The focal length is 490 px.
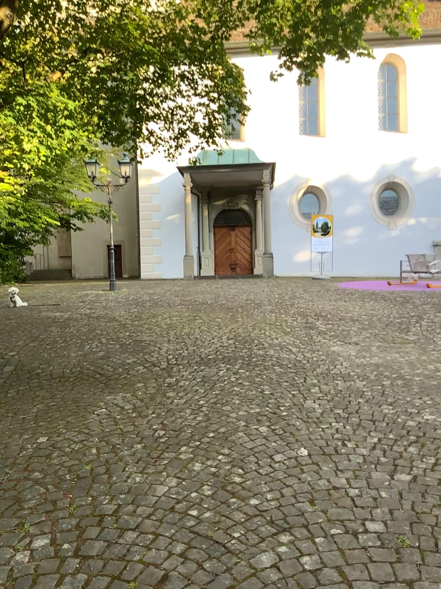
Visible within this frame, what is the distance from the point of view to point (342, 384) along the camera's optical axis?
13.4 feet

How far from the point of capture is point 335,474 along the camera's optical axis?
257 cm

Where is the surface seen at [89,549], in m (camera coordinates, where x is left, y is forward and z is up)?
(0.55, 2.07, -1.11)

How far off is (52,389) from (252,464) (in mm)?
2748

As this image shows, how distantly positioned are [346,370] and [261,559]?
9.09ft

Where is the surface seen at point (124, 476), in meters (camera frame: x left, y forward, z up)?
(0.53, 2.69, -1.04)

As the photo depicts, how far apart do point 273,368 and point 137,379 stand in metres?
1.34

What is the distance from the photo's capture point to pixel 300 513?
2225 millimetres

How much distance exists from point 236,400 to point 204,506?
5.22 ft

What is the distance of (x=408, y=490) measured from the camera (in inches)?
93.4

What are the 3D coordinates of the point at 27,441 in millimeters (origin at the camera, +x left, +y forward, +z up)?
(1322, 3355, -1056)

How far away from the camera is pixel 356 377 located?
4.25 meters

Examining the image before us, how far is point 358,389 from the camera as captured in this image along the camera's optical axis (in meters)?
3.94

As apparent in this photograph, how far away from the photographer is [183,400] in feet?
13.1

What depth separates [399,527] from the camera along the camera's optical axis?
6.84ft

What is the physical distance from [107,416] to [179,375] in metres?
1.21

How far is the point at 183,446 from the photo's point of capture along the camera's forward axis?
119 inches
